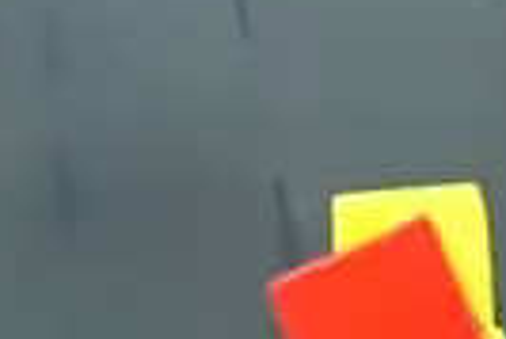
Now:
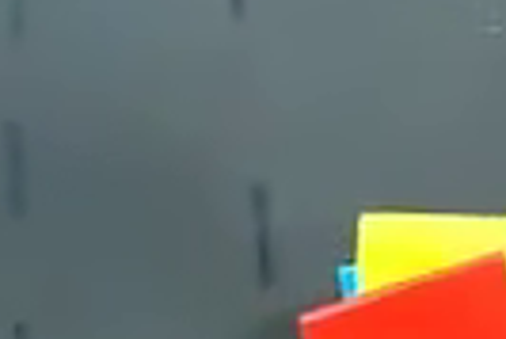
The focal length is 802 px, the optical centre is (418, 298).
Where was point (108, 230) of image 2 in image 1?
[149, 241]
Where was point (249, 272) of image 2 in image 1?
[276, 264]
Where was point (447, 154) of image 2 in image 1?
[443, 138]
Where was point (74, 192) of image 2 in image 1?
[116, 211]
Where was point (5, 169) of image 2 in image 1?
[53, 197]
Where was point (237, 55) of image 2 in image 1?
[248, 71]
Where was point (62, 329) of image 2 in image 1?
[117, 333]
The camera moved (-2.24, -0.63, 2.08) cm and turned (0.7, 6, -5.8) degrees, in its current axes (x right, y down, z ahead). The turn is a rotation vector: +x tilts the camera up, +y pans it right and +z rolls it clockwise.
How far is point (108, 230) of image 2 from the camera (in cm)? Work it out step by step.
Match in image 1: (149, 241)
Lens distortion: too large to triangulate
Estimated depth ~ 23.8 cm
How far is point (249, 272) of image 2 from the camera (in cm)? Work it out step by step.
Match in image 1: (276, 264)
Lens distortion: small
Corrected for the turn = (276, 264) rotated by (-0.7, -6, 5.8) degrees = (191, 254)
Shift in x = 191 - 249 = -58 px
Pixels from centre = 191 - 418 = -227 px
Depth = (focal length * move right - pixels from centre * move ahead) / shift = (802 * (-2.24) - (-227) * 2.08) / (-58) = (-1796.48 - (-472.16)) / (-58) = -1324.32 / (-58) = 22.8 cm
